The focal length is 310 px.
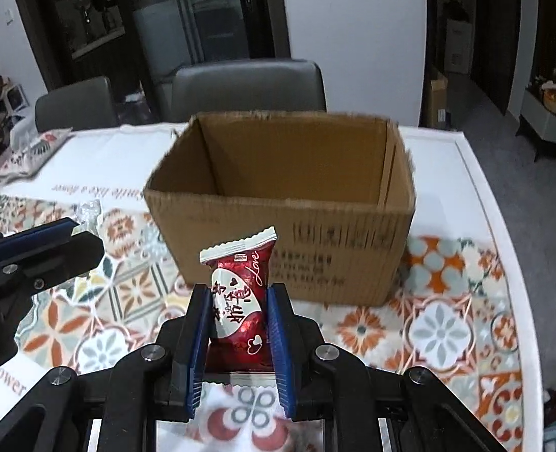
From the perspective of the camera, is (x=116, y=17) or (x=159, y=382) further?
(x=116, y=17)

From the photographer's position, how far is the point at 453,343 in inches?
11.31

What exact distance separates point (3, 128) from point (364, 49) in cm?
136.6

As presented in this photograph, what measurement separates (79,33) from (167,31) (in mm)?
1657

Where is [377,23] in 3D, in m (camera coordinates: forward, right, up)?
(1.046, 0.434, 0.807)

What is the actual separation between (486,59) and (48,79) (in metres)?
3.69

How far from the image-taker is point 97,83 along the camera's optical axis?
777 mm

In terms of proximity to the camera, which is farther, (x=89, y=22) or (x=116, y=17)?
(x=116, y=17)

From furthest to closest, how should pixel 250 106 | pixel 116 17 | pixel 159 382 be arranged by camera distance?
pixel 116 17, pixel 250 106, pixel 159 382

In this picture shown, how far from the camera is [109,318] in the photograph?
34.0 cm

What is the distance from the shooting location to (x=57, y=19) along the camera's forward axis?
4.350 ft

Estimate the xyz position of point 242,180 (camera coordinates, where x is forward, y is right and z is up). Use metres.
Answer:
(0.417, -0.047, 0.061)

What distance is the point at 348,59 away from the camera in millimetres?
1192

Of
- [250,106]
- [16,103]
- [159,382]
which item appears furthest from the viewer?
[16,103]

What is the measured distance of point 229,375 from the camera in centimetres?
10.0

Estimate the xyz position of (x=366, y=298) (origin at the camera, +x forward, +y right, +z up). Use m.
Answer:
(0.313, 0.093, -0.076)

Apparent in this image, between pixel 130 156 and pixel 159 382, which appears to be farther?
pixel 130 156

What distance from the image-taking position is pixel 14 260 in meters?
0.09

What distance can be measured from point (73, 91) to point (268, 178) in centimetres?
82.9

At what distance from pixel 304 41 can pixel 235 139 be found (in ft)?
3.47

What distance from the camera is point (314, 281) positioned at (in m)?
0.31

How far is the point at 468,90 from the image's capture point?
2.45m

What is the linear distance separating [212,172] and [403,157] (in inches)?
9.93
